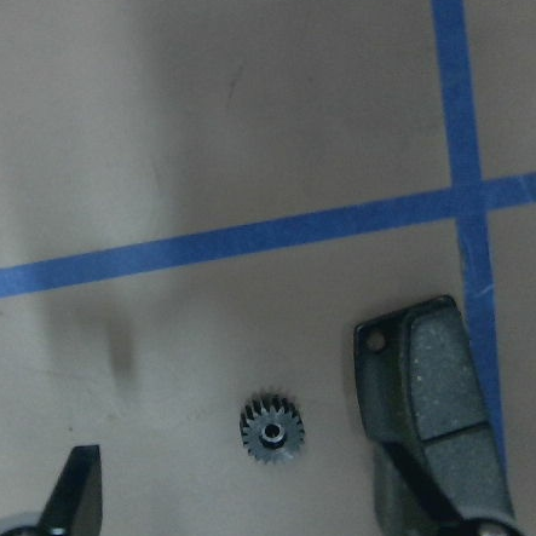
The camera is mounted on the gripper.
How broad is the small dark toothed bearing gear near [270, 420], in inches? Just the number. 0.9
